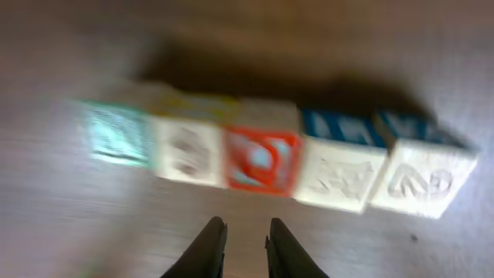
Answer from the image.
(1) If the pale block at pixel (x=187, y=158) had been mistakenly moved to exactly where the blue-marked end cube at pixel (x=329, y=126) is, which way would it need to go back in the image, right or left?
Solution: Left
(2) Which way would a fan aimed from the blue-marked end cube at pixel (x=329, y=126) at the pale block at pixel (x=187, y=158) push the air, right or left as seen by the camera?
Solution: Left
